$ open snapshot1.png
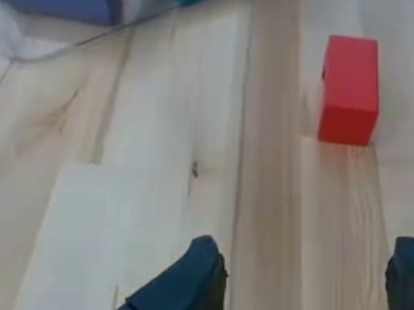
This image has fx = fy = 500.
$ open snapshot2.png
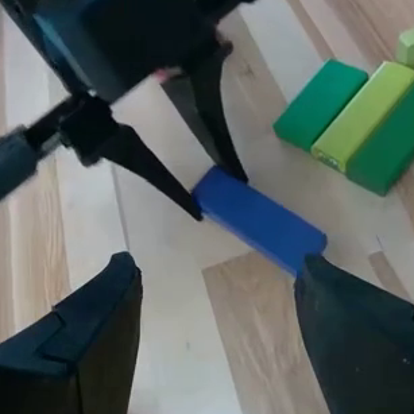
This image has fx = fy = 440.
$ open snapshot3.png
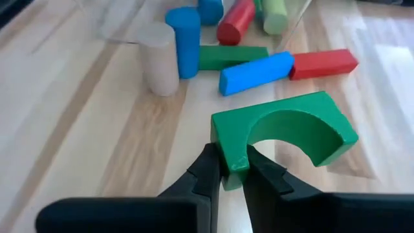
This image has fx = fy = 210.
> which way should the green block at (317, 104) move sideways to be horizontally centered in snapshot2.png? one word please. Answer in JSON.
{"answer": "left"}
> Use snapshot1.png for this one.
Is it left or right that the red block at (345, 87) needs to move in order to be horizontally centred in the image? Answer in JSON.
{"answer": "left"}
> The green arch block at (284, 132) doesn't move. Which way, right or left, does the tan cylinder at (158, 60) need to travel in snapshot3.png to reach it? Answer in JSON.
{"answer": "right"}
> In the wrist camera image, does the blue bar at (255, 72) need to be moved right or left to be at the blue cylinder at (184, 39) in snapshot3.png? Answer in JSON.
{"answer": "left"}
